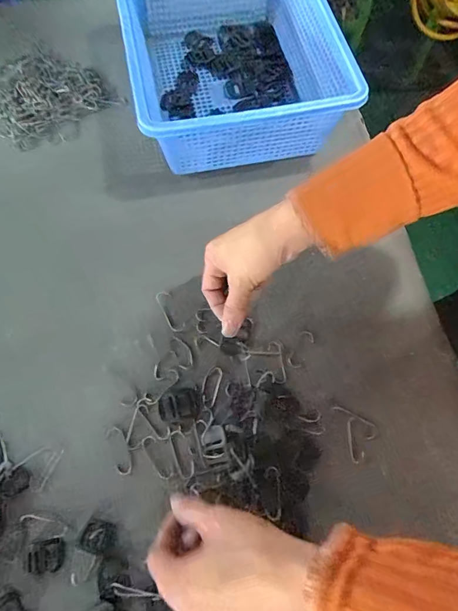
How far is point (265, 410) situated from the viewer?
388mm

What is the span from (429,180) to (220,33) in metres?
0.465

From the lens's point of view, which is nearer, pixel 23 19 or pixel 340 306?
pixel 340 306

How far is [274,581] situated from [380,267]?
1.061ft

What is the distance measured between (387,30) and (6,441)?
153.8cm

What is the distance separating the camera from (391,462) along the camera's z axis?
0.377 meters

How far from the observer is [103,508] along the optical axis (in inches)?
14.16

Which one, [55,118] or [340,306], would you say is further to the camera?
[55,118]

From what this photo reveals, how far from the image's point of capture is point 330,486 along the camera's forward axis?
363 mm

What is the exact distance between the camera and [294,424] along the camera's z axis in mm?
386

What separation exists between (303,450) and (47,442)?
238 millimetres

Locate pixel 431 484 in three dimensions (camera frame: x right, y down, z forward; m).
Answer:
(0.183, 0.162, 0.368)

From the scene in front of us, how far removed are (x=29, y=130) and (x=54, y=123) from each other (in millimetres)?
33

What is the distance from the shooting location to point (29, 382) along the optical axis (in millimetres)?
401

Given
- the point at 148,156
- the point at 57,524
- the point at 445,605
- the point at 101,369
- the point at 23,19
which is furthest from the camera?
the point at 23,19

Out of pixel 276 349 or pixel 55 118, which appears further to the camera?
pixel 55 118

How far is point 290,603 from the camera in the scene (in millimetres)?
220

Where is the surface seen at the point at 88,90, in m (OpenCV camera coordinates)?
(-0.186, -0.286, 0.542)

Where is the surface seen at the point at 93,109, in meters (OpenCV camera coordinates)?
(-0.178, -0.257, 0.534)

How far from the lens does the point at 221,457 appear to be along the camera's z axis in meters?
0.365

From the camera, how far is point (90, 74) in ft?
1.814

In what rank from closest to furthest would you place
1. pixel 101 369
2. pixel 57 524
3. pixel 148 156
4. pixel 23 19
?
pixel 57 524 < pixel 101 369 < pixel 148 156 < pixel 23 19

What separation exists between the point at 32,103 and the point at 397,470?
0.597 m
